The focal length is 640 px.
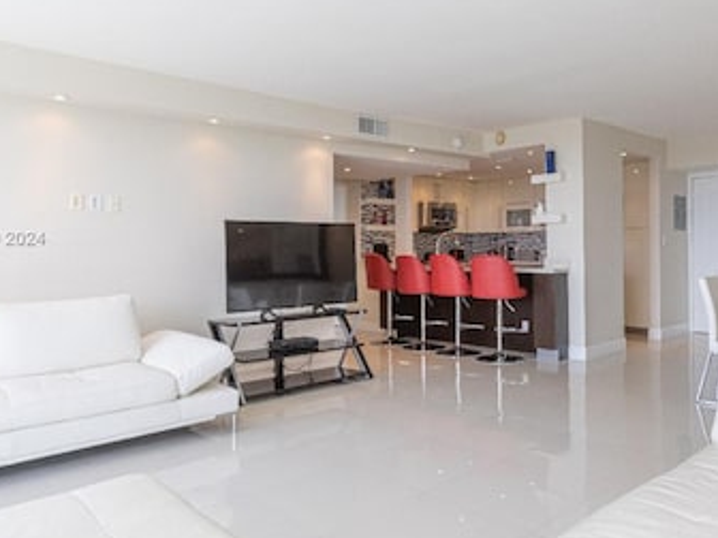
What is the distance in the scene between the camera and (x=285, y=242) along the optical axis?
5530mm

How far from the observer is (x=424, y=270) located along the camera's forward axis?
6.65 meters

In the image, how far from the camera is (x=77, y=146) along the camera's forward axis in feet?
16.4

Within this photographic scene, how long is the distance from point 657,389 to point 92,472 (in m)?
3.88

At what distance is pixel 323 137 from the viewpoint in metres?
6.13

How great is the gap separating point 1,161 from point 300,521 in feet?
11.1

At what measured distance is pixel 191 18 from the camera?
3.73 metres

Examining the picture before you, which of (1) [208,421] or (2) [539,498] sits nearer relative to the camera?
(2) [539,498]

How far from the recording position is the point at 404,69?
15.0 ft

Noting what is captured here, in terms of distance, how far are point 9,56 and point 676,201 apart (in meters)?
6.91

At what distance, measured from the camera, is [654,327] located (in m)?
7.30

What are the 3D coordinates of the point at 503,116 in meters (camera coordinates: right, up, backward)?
(1.44, 1.52, -6.12)

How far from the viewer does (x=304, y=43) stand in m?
4.08

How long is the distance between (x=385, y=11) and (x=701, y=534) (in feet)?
9.65

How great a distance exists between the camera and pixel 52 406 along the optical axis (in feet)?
12.0

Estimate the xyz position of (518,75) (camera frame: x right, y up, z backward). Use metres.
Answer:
(1.21, 1.46, -4.64)

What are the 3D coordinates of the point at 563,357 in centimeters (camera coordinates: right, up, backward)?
(203, -87, -614)

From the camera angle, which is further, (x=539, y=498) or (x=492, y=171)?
(x=492, y=171)

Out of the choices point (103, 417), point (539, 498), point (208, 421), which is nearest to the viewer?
point (539, 498)

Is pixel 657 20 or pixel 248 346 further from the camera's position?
pixel 248 346

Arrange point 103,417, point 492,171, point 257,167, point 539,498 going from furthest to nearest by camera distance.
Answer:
point 492,171 > point 257,167 > point 103,417 > point 539,498

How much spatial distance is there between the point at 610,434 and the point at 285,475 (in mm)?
1898

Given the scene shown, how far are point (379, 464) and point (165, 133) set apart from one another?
10.8 ft
